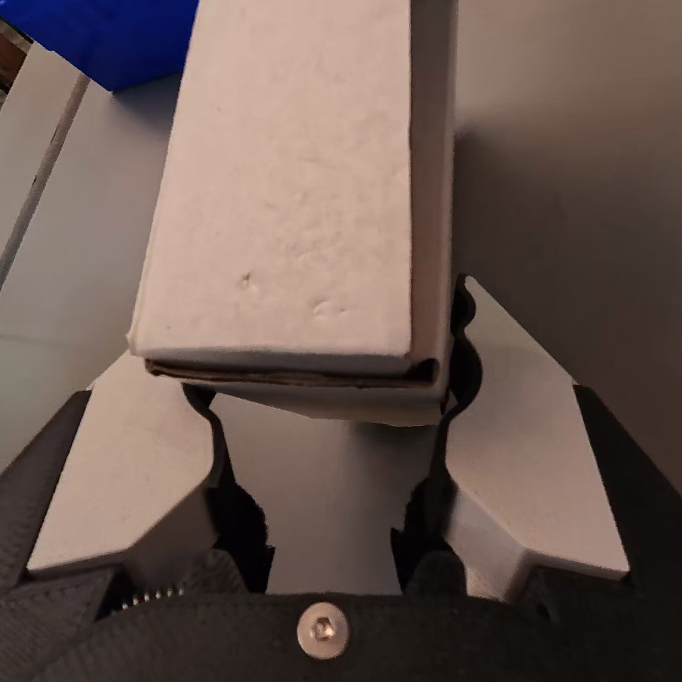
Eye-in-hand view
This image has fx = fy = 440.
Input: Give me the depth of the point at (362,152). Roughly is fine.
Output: 3 in
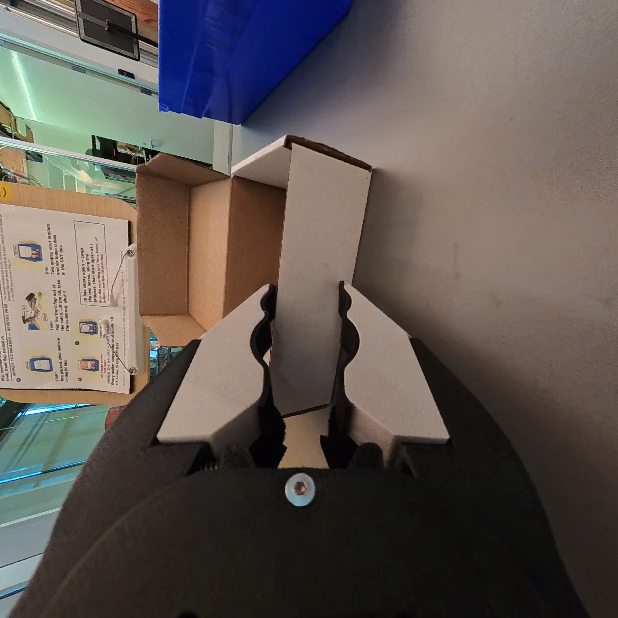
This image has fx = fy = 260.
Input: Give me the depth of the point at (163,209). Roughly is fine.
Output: 11 in
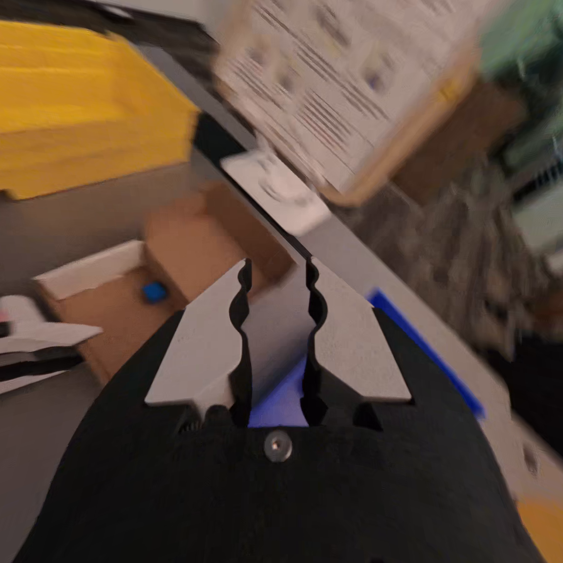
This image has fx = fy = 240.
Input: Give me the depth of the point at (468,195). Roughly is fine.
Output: 131 in
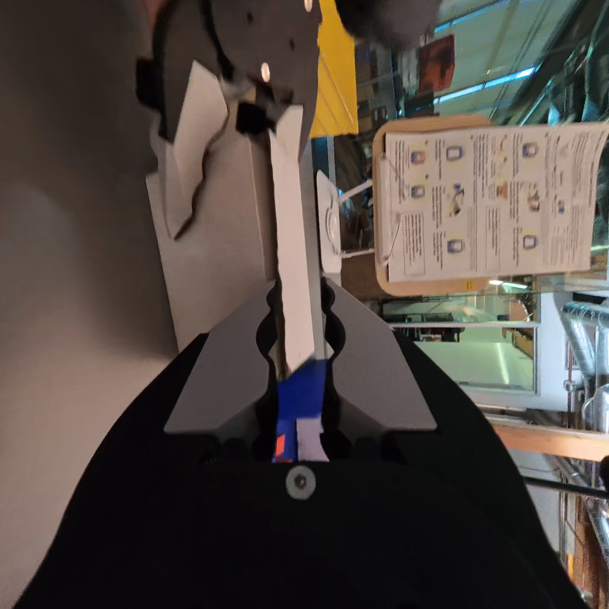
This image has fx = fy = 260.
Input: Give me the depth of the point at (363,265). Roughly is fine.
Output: 113 in
